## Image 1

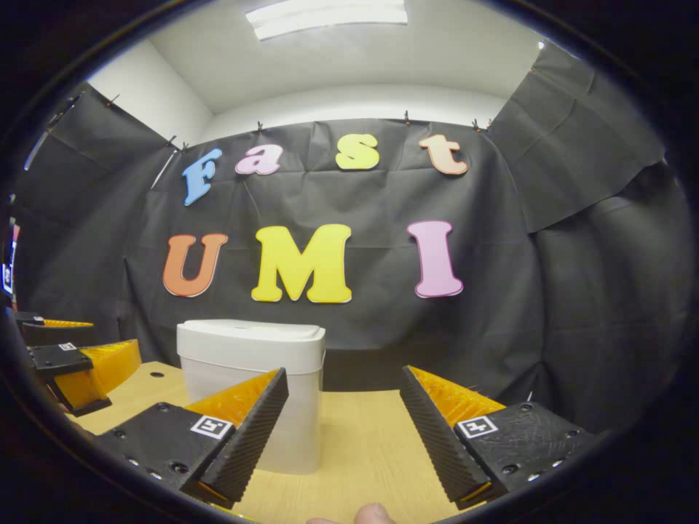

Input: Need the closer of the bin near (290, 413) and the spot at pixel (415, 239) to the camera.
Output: bin near (290, 413)
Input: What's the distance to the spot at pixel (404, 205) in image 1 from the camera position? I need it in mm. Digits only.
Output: 828
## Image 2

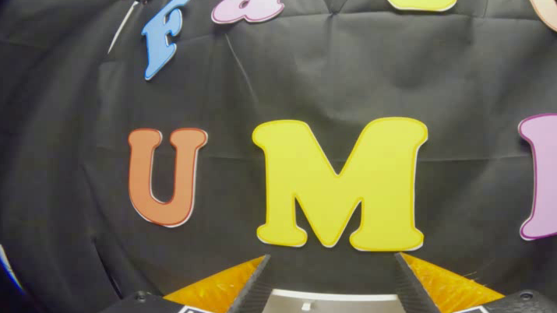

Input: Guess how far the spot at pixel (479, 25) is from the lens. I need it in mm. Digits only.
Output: 344
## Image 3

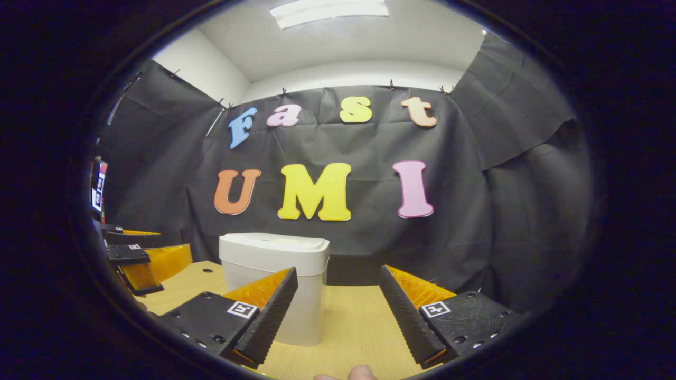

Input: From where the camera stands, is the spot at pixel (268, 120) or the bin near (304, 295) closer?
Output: bin near (304, 295)
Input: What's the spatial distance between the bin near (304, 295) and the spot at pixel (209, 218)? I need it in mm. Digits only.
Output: 914
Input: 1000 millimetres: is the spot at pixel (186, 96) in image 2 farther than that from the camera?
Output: no
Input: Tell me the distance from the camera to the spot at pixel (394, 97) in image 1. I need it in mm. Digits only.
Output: 1463
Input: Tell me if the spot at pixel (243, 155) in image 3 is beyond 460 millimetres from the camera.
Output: yes
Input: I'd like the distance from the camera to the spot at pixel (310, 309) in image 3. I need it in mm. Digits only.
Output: 225
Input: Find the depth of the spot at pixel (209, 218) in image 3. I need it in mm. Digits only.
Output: 776
